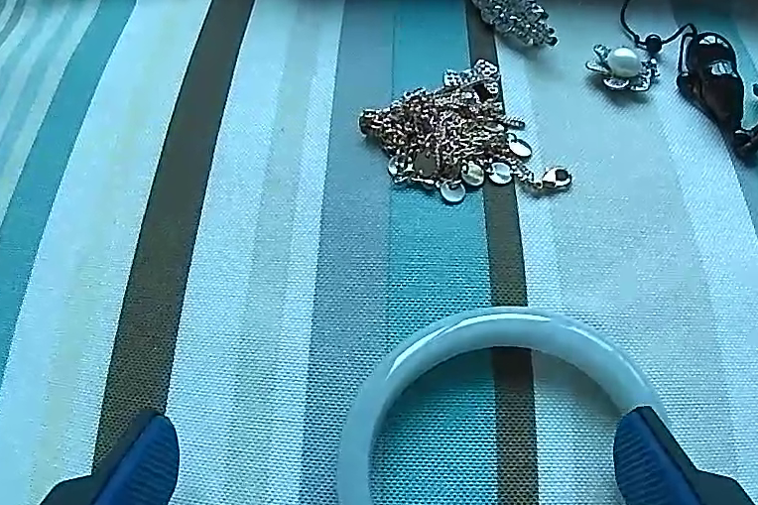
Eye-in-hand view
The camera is 0.128 m above the table.
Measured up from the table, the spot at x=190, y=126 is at 0.000 m.
